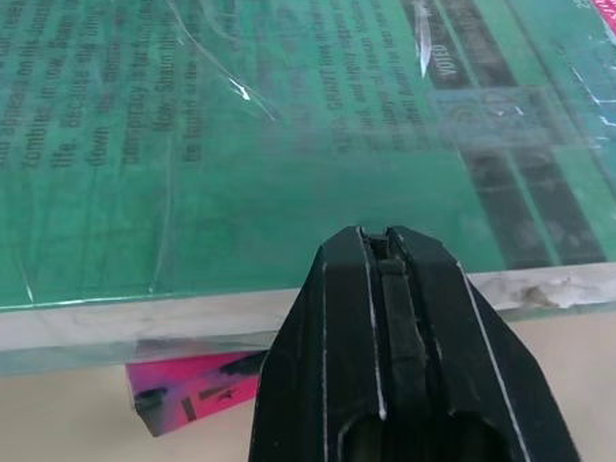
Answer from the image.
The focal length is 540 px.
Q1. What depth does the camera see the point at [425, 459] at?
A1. 0.062m.

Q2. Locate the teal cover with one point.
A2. [233, 85]

